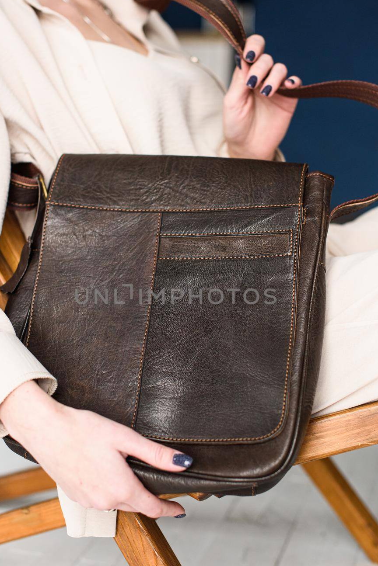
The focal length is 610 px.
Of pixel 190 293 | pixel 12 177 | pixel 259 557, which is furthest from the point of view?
pixel 259 557

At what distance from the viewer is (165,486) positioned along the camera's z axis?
603 millimetres

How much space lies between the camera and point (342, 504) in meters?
1.14

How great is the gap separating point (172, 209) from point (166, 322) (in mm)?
141

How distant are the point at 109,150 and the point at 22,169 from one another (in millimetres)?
146

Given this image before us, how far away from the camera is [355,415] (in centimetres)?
68

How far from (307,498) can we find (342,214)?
2.71 ft

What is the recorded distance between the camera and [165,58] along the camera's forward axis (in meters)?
1.11

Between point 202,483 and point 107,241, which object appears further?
point 107,241

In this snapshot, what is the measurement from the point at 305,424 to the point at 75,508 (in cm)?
28

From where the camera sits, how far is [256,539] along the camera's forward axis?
1198mm

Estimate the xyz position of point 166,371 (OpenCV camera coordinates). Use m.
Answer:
(-0.02, 0.09, 0.65)

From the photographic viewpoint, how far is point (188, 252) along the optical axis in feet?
2.30

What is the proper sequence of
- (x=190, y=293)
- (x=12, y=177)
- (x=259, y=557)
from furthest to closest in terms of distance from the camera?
(x=259, y=557) > (x=12, y=177) > (x=190, y=293)

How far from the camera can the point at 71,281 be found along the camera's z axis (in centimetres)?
71

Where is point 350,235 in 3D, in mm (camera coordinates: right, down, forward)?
(264, -77, 1015)

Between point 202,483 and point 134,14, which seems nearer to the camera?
point 202,483

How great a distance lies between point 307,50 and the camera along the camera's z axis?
289cm

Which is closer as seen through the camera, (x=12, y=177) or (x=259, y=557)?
(x=12, y=177)

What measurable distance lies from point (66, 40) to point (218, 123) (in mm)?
306

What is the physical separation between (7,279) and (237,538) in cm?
72

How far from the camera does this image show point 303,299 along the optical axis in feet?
2.12

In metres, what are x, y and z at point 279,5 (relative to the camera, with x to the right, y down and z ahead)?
(0.43, -1.31, 2.94)
